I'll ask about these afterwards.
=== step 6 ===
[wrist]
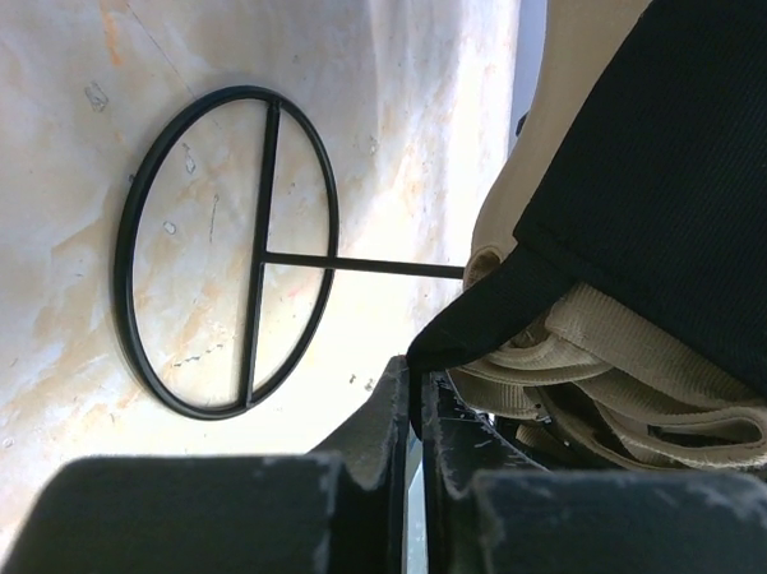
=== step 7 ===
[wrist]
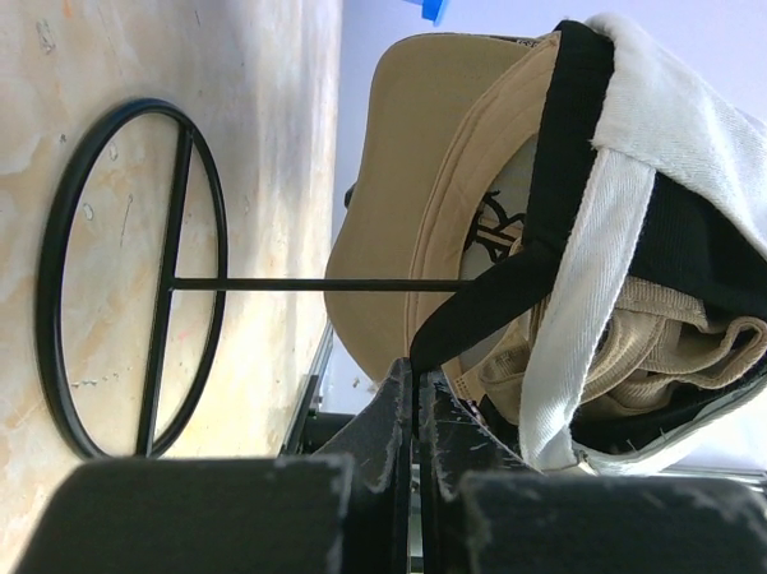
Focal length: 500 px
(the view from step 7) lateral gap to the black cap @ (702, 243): Right: 86 millimeters
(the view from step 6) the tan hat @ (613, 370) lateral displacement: Right: 48 millimeters
